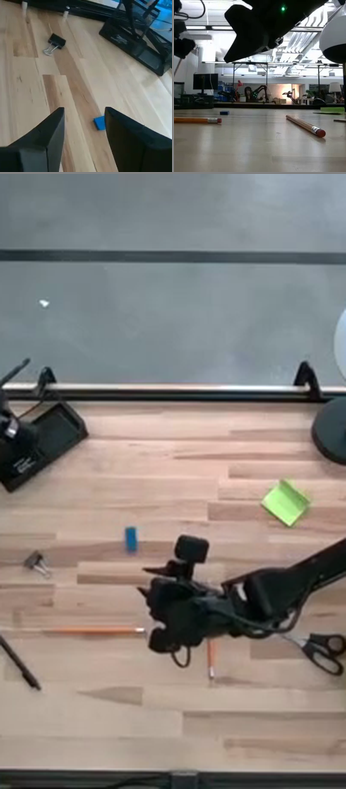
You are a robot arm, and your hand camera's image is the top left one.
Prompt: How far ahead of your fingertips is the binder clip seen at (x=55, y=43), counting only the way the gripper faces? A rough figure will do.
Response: Approximately 23 centimetres.

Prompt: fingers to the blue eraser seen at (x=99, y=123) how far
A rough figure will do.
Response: 14 centimetres.

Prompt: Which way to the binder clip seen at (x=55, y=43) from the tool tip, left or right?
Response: The answer is left.

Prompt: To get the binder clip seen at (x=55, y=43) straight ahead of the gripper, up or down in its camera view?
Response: Needs to go up.

